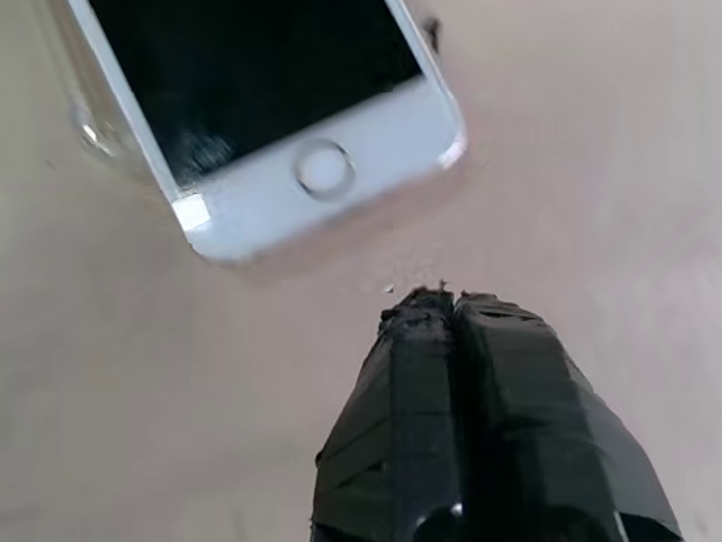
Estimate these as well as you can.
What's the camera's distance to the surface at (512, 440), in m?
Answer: 0.061 metres
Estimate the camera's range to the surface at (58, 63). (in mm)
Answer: 120 millimetres
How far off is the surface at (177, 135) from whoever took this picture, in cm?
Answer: 11.9 centimetres
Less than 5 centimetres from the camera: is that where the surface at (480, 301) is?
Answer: Nope
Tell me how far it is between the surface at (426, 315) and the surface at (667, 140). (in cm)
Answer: 8.1 centimetres
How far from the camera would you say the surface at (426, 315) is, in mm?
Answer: 86 millimetres
